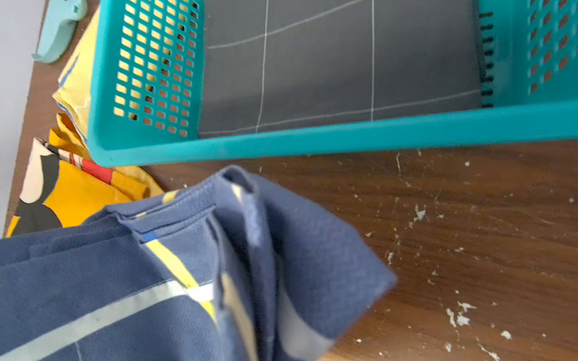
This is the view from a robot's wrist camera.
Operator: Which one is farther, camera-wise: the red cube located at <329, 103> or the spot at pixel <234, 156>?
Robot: No red cube in view, so I can't say.
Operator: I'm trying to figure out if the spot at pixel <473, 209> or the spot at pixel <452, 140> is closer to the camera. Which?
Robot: the spot at pixel <452, 140>
